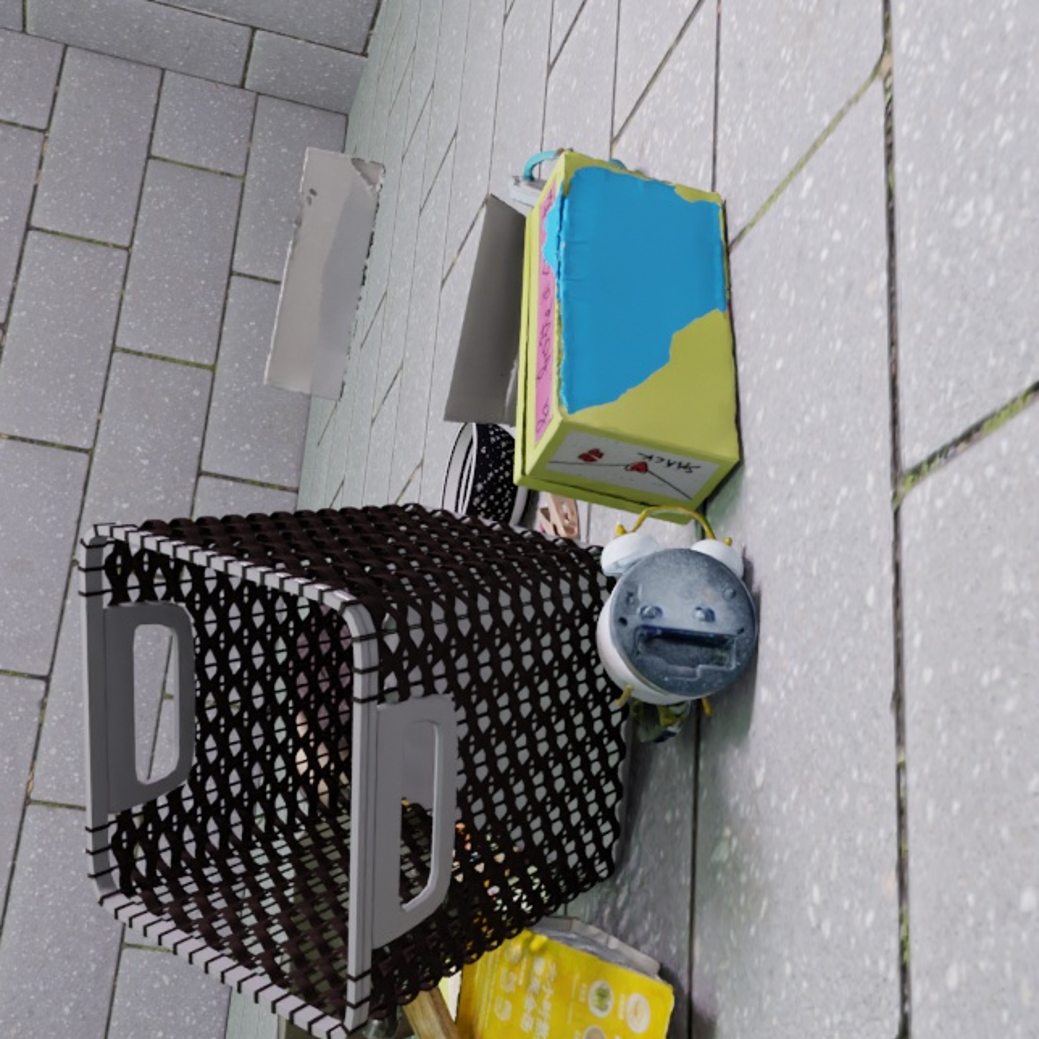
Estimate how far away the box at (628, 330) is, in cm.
93.0
